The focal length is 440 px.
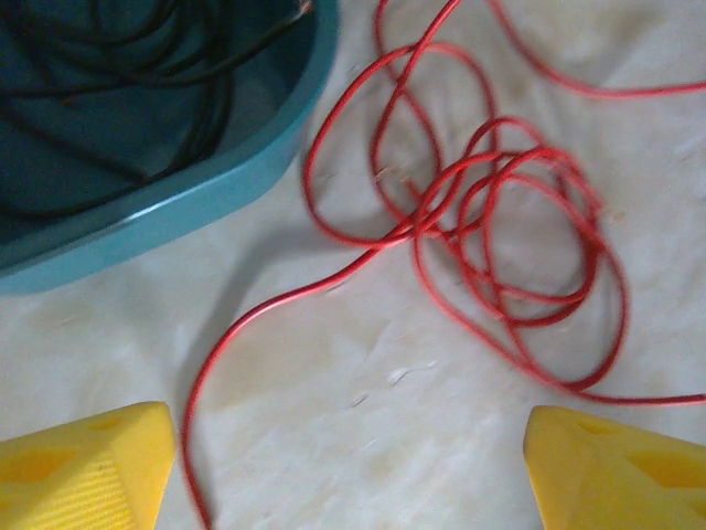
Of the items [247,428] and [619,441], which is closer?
[619,441]

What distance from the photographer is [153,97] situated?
16.7 cm

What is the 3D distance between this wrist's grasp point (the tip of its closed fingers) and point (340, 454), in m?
0.070

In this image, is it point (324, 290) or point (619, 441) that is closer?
point (619, 441)

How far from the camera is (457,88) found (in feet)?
0.590

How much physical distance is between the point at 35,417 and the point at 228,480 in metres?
0.071

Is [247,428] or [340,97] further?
[340,97]

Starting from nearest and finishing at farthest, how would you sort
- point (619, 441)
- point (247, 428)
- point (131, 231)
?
1. point (619, 441)
2. point (131, 231)
3. point (247, 428)

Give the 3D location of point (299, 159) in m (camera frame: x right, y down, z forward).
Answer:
(-0.018, -0.043, 0.170)

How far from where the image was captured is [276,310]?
16.1 centimetres

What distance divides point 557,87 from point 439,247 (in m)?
0.089

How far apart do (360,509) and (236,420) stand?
54 mm

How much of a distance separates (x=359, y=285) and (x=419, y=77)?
9.0cm

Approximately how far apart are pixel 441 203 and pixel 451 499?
4.24 inches

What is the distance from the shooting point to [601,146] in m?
0.181

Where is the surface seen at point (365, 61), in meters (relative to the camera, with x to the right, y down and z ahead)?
(0.008, -0.086, 0.179)

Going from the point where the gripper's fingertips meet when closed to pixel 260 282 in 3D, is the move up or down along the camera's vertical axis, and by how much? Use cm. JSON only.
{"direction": "up", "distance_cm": 2.9}

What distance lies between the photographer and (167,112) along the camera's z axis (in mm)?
166

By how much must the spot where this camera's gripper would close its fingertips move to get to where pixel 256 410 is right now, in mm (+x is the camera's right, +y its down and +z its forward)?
(-33, 17, 62)

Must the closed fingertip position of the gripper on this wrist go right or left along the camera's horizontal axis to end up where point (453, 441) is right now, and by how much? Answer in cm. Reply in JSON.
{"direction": "right", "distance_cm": 3.9}

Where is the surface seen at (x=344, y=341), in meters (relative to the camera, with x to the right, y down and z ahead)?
(0.000, 0.027, 0.161)

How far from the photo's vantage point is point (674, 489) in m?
0.061

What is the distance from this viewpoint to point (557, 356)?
16.6 cm

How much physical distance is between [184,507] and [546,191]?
0.179 metres

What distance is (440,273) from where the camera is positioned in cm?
16.8

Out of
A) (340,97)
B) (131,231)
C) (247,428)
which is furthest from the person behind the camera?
(340,97)

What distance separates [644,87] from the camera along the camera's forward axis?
18.6 cm
